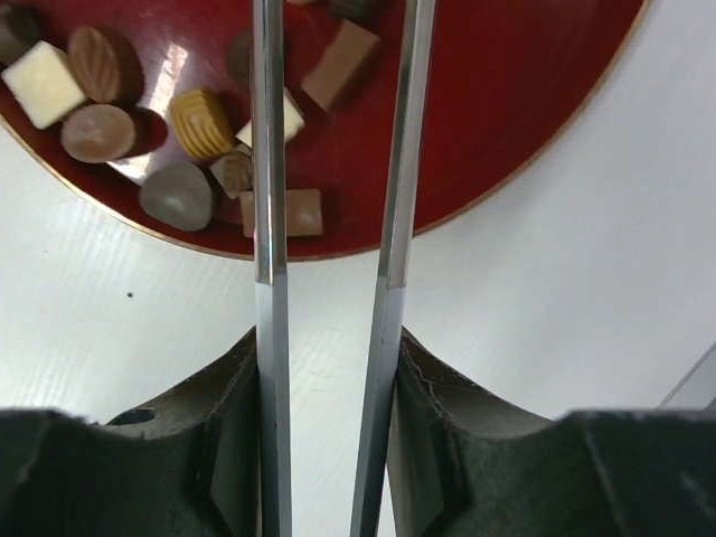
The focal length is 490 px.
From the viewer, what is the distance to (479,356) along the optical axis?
10.12 inches

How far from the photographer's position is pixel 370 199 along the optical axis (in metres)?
0.23

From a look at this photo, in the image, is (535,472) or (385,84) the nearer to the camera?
(535,472)

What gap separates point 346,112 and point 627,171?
0.436 feet

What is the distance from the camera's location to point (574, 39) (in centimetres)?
20.8

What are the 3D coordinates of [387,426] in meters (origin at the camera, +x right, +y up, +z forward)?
(0.006, -0.035, 0.108)

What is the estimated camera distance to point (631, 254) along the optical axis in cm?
24.1

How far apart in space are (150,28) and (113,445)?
8.65 inches

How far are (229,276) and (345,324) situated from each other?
0.07m

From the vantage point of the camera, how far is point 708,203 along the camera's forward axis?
23.3 centimetres

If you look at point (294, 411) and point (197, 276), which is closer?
point (197, 276)

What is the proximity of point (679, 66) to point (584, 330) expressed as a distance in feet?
0.42

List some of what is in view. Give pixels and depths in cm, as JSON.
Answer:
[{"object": "dark red round plate", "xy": [533, 90], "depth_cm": 21.5}]

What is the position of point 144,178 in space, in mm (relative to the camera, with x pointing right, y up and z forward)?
(-102, 43, 227)

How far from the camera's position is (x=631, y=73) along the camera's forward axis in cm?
21.8

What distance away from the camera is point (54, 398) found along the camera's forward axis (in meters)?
0.27

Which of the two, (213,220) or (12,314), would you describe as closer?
(213,220)

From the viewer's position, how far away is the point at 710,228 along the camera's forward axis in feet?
0.78
